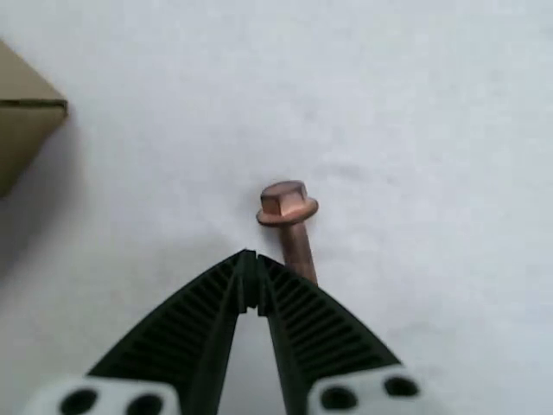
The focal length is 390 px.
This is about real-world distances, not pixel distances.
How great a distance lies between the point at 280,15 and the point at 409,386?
0.374 feet

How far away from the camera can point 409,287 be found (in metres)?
0.148

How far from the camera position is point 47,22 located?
0.435 ft

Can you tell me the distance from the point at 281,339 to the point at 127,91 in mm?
100

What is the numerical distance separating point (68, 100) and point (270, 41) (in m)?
0.074

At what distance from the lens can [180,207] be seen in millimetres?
145

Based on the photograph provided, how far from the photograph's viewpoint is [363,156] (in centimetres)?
13.8

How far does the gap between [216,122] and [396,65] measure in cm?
6.4

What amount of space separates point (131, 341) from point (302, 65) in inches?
3.90

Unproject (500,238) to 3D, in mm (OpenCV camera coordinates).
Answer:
(81, 11, 142)

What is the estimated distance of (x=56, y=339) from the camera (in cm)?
15.9

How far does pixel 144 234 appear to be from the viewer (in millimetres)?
148

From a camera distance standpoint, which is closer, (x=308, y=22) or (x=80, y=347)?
(x=308, y=22)

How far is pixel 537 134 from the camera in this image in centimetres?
13.4

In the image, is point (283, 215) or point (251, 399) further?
point (251, 399)

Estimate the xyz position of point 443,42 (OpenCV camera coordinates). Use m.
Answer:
(0.055, -0.054, 0.128)

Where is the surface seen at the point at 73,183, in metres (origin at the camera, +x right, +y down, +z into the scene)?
(-0.076, -0.009, 0.145)

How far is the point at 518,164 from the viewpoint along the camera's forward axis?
13.6 cm

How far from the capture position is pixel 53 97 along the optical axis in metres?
0.130

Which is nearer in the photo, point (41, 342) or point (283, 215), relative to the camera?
point (283, 215)

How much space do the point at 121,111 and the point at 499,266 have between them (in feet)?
0.487
